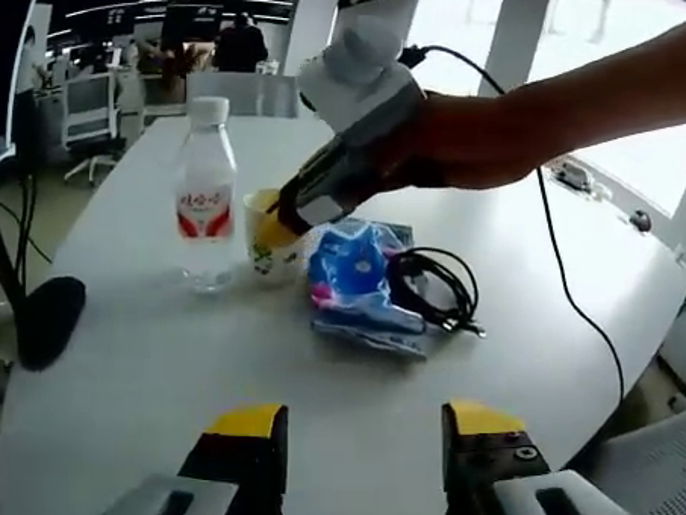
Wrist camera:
Query: What is the distance between the spot at pixel x=614, y=187 and the white table at x=144, y=376, measured point to point in mm? A rough figure will do.
Result: 2827
Query: What is the Euclidean distance between the spot at pixel x=270, y=438 and the spot at pixel x=286, y=0 in mm? A rough figure will do.
Result: 6644
Query: Not the pixel distance, the real one: how far is the spot at pixel x=289, y=205 from the spot at pixel x=377, y=326 in mm? A rough figure will do.
Result: 124
